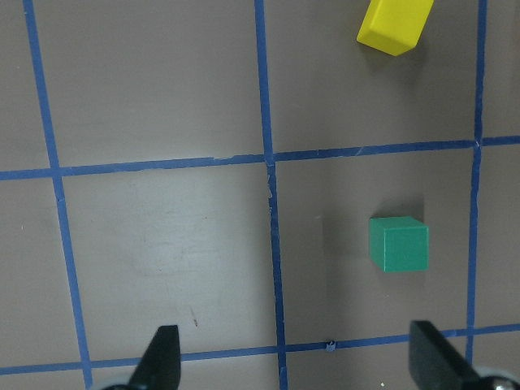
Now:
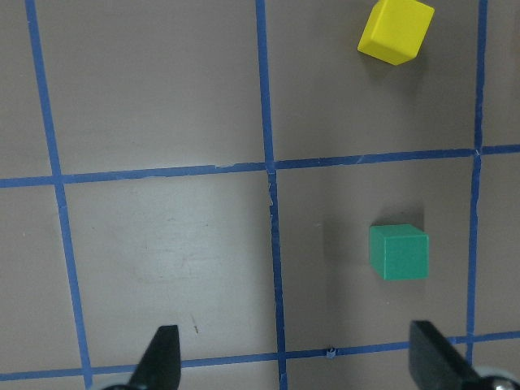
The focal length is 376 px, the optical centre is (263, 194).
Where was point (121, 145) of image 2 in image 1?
[119, 138]
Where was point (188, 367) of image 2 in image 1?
[187, 361]
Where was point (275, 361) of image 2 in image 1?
[275, 355]
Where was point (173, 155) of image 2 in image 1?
[171, 147]
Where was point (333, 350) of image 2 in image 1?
[333, 343]
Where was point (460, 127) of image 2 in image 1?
[460, 118]
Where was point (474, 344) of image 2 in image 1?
[475, 336]
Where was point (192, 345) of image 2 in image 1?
[191, 339]
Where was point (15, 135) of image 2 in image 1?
[13, 127]
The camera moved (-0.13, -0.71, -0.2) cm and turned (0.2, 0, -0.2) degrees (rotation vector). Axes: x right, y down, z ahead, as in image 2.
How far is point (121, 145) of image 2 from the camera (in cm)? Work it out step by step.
Same point in image 1: (119, 138)
Lens distortion: small
Without the rotation = (119, 138) rotated by (-0.2, 0, 0.2) degrees = (119, 139)
Shift in y = 139 - 145 = -6 px, too small to triangulate
Depth ≈ 41.7 cm
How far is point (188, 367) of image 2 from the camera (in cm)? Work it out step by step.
Same point in image 1: (187, 361)
Lens distortion: small
Without the rotation = (187, 361) rotated by (-0.2, 0, 0.2) degrees = (186, 362)
Shift in y = 362 - 367 = -5 px, too small to triangulate
Depth ≈ 46.8 cm
